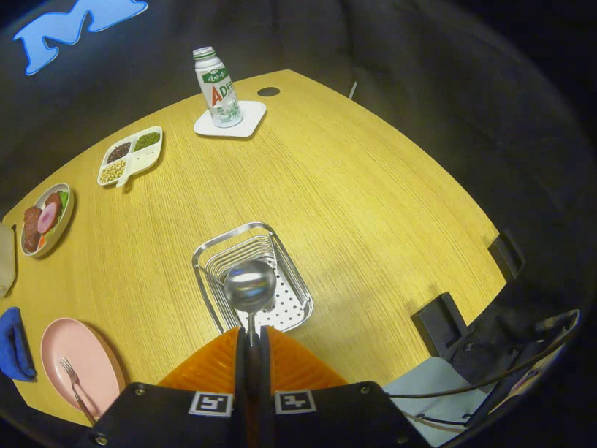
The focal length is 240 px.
sensor-to-plate located at x=69, y=340 distance: 177 millimetres
sensor-to-divided tray located at x=130, y=156 distance: 373 millimetres
sensor-to-table located at x=364, y=205 distance: 294 millimetres
sensor-to-bottle located at x=217, y=88 distance: 333 millimetres
